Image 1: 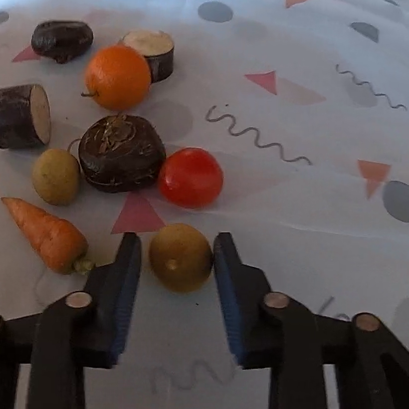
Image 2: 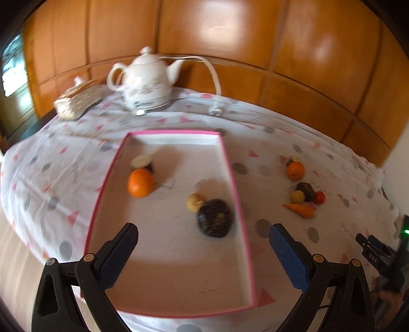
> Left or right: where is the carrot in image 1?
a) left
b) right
a
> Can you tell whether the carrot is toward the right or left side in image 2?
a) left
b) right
b
